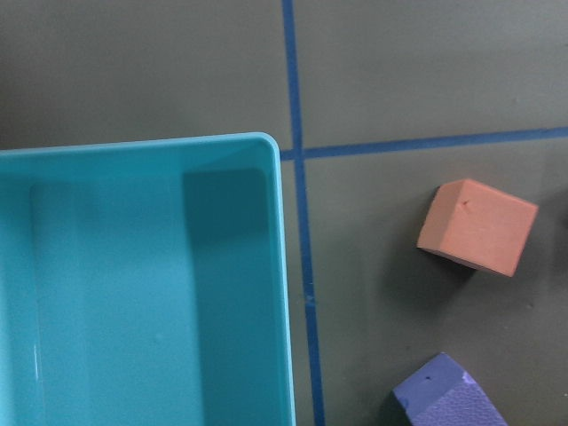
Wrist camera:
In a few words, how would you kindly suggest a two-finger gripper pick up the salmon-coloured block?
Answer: Align with opposite sides, then grip gently.
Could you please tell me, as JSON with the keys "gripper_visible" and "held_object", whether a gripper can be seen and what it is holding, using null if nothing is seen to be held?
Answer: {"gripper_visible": false, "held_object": null}
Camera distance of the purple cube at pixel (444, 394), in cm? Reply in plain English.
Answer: The purple cube at pixel (444, 394) has a depth from the camera of 33.0 centimeters.
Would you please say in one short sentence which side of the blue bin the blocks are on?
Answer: The blocks are to the right of the blue bin.
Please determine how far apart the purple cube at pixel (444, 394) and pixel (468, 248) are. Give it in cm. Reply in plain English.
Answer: Taking depth into account, the purple cube at pixel (444, 394) and pixel (468, 248) are 11.8 centimeters apart.
